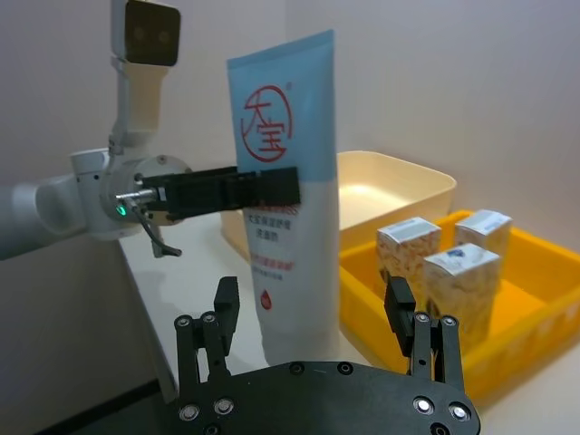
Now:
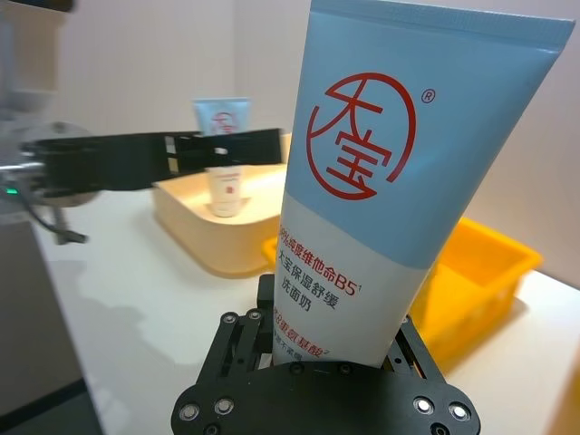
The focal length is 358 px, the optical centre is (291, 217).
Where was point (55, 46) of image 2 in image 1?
[159, 93]
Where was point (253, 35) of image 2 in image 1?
hidden
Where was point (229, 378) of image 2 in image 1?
on the gripper
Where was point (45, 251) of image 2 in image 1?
[131, 263]
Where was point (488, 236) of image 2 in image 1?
[553, 251]
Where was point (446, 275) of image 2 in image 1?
[510, 292]
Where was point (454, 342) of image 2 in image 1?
[519, 357]
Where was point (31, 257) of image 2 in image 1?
[112, 268]
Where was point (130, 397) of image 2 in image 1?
hidden
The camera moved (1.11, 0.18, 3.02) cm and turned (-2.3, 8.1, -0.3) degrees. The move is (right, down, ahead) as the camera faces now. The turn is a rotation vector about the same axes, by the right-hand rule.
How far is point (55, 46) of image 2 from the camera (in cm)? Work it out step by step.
Same point in image 1: (159, 93)
Lens distortion: small
Corrected for the turn = (159, 93) rotated by (2.3, -8.1, 0.3) degrees = (96, 67)
Shift in x = 96 - 55 = 41 px
Pixels from centre = 96 - 291 = -195 px
Depth = (focal length * move right - pixels from centre * move ahead) / shift = (358 * 1.11 - (-195) * 3.02) / 41 = (397.38 - (-588.9)) / 41 = 986.28 / 41 = 24.1 cm
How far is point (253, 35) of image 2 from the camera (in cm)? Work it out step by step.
Same point in image 1: hidden, so can't triangulate
Depth: about 78.6 cm
